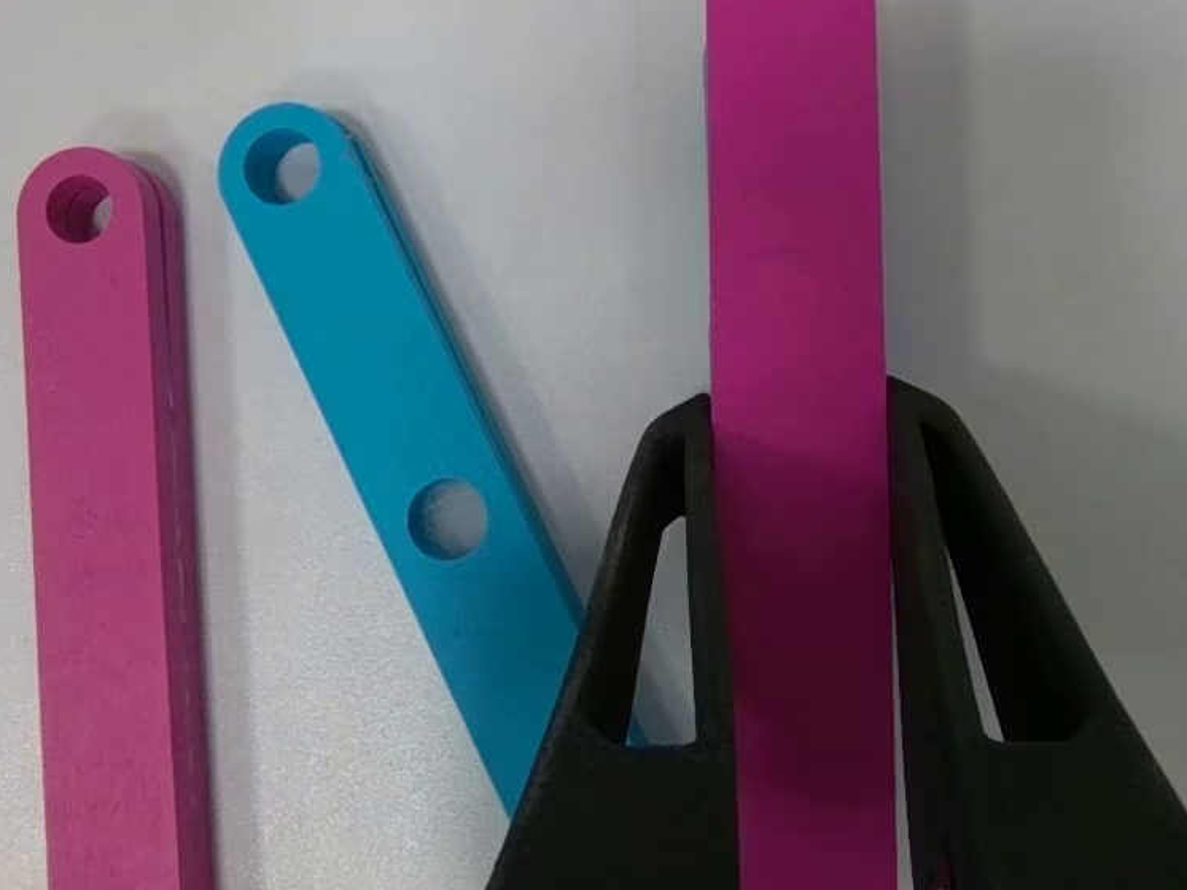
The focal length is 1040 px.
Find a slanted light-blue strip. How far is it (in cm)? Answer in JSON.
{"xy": [389, 427], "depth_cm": 13.1}
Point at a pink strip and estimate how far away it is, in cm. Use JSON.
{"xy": [793, 201], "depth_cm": 12.0}
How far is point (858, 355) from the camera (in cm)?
11.8
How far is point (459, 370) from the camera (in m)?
0.133
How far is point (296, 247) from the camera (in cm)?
13.4
